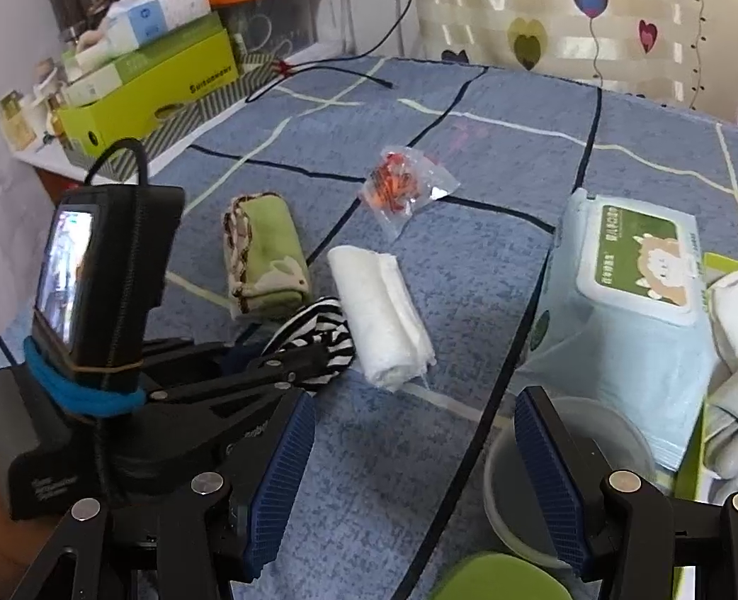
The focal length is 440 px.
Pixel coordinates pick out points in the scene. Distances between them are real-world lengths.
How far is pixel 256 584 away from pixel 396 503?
0.09 m

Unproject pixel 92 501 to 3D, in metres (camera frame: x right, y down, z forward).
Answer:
(-0.057, 0.041, 0.069)

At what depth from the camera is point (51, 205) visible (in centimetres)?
91.6

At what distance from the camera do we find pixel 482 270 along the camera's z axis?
28.8 cm

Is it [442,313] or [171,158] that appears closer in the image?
[442,313]

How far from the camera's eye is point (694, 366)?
0.511 feet

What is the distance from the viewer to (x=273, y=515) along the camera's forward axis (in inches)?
3.18

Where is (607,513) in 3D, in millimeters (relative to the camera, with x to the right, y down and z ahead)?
(44, 42, 67)

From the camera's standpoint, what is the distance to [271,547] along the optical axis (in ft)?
0.25

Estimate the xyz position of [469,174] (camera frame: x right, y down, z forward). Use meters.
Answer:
(0.087, -0.110, 0.363)

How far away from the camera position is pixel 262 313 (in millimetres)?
275

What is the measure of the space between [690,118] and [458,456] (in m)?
0.49

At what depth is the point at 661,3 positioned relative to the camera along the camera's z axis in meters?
0.38

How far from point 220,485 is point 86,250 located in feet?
0.27

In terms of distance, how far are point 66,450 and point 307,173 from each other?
0.34 metres

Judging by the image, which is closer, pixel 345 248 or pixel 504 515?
pixel 504 515

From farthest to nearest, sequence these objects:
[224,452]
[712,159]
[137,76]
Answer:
[137,76], [712,159], [224,452]

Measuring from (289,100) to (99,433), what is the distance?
512mm

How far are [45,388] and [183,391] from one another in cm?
6.0

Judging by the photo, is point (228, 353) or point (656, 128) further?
point (656, 128)

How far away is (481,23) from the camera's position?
1.687ft

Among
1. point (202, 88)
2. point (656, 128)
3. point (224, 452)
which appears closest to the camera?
point (224, 452)

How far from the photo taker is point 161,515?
0.222ft
